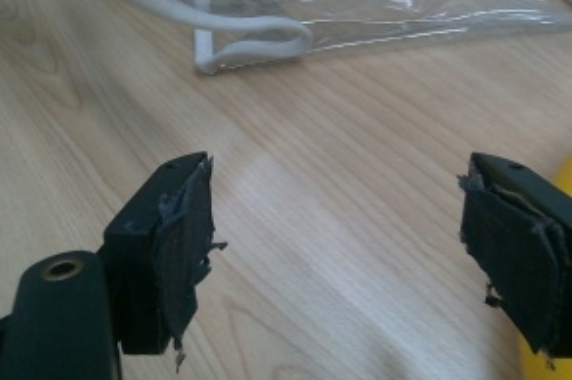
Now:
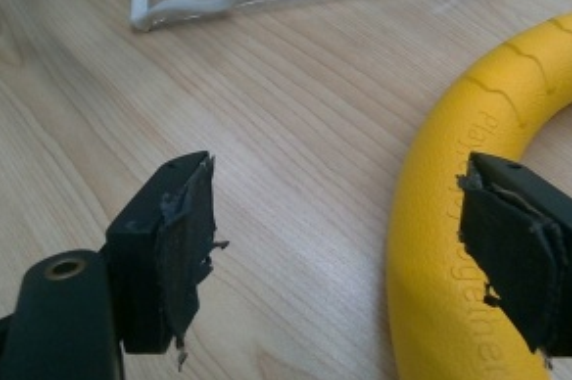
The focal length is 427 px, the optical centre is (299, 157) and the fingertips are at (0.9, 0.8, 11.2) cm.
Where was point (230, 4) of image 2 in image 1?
[303, 50]
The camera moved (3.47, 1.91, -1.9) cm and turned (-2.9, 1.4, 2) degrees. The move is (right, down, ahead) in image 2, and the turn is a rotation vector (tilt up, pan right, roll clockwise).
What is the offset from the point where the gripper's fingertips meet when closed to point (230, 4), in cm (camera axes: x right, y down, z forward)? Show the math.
Match in image 1: (303, 50)
Lens distortion: small
Without the rotation = (303, 50) rotated by (2.9, -1.4, -2) degrees = (288, 27)
Shift in x = 288 − 230 = 58 px
Pixels from centre = 288 − 299 = -11 px
Depth = (focal length × move right − pixels from centre × move ahead) / shift = (427 × 3.47 − (-11) × (-1.9)) / 58 = (1481.69 − 20.9) / 58 = 1460.79 / 58 = 25.2 cm
Right of the camera = (x − centre x) × depth / focal length = (230 − 299) × 25.2 / 427 = -4.1 cm
Down from the camera = (y − centre y) × depth / focal length = (4 − 157) × 25.2 / 427 = -9.0 cm
From the fingertips = (right, down, depth) − fingertips = (-4.1, -9.0, 25.2) − (0.9, 0.8, 11.2) = (-5.0, -9.8, 14.0) cm
Would the fingertips close on that exact spot? no
